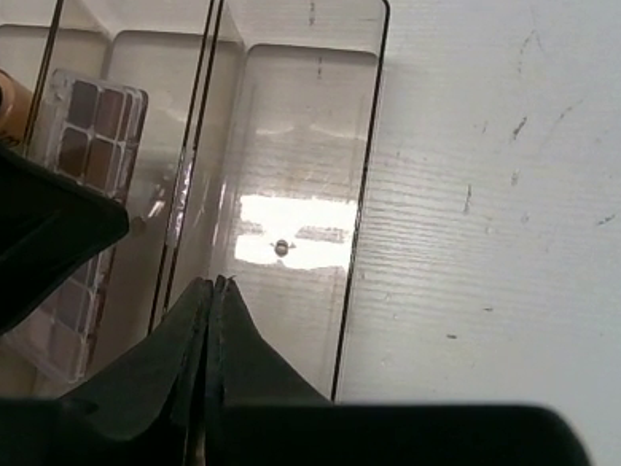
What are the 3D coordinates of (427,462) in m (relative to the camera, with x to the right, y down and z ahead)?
(0.006, 0.011, 0.032)

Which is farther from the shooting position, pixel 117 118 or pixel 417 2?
pixel 417 2

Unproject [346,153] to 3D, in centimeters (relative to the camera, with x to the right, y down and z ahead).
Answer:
(1.8, -4.2, 33.2)

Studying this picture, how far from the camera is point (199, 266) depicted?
0.326m

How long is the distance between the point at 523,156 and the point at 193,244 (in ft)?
0.571

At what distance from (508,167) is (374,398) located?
13.3 cm

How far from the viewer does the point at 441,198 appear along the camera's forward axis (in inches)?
12.78

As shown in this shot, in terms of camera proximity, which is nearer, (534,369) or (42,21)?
(534,369)

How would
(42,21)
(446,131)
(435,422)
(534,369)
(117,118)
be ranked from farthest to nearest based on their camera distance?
(42,21) > (446,131) > (534,369) > (117,118) > (435,422)

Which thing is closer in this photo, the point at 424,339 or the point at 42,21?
the point at 424,339

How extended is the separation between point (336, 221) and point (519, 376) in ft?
0.375

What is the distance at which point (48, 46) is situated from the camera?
0.289 meters

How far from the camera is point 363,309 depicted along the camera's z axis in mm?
318

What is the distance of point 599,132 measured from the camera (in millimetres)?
324

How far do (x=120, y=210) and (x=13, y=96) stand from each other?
4.30 inches

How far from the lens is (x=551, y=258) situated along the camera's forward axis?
1.037 feet

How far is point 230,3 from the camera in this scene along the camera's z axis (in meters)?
0.297

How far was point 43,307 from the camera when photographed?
267 millimetres

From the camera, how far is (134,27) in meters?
0.349

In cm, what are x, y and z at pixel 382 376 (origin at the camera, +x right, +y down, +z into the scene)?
(3.5, 7.0, 31.2)

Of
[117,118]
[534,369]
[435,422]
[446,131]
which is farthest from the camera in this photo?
[446,131]

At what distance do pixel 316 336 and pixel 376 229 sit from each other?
2.45 inches

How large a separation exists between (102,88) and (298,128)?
0.117 m
